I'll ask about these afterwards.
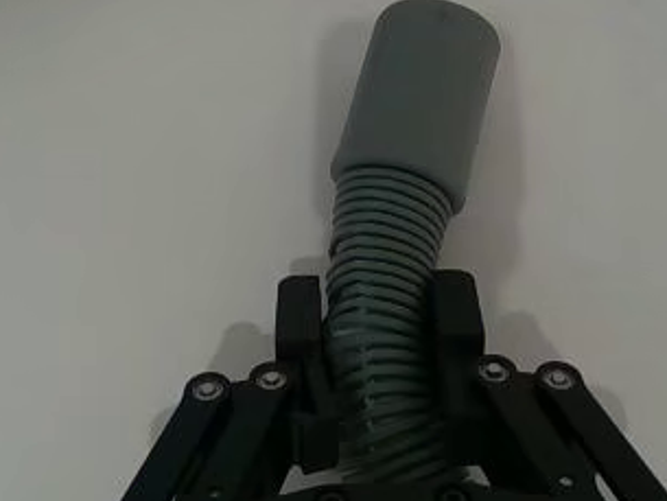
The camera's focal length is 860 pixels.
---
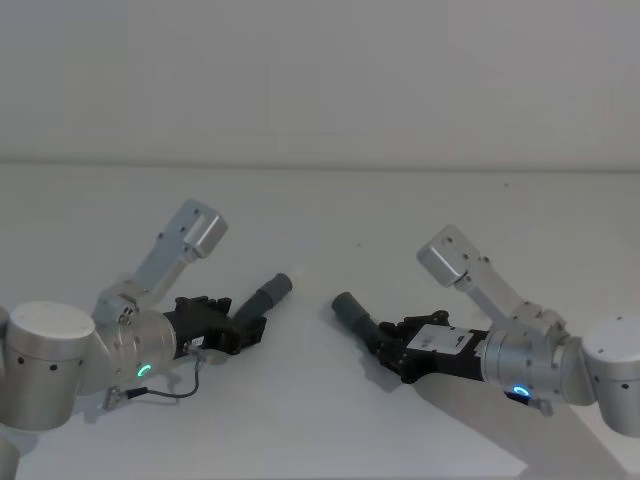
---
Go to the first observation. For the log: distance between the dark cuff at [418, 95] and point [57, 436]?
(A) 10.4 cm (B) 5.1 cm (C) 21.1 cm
(A) 10.4 cm
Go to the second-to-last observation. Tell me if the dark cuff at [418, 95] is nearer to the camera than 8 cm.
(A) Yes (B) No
(B) No
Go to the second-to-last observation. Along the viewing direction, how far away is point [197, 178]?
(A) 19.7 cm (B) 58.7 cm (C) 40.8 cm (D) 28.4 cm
(A) 19.7 cm
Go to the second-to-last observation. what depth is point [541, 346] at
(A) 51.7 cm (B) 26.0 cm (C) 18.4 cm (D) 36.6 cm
(C) 18.4 cm
